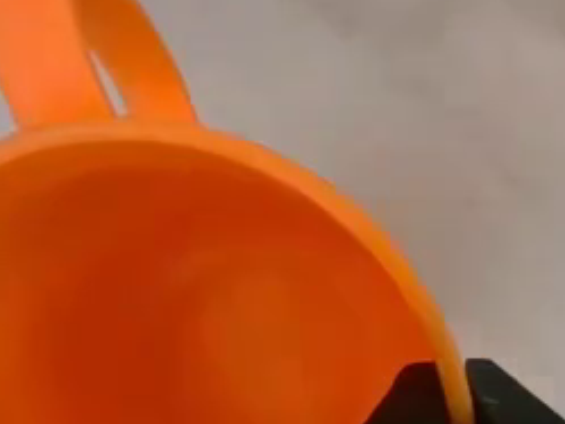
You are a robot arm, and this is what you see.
i need the depth for point [429, 39]
In cm, please. Leave out the unit. Answer: 26.3
Checking: how far is the handle @ [78, 35] from my camera right now? In cm, please. Leave out the unit. Answer: 10.8
Give the pixel coordinates of a small orange mug. Answer: [100, 372]
what's the real distance point [159, 236] to point [513, 32]
In cm, please. Leave out the unit. Answer: 17.4
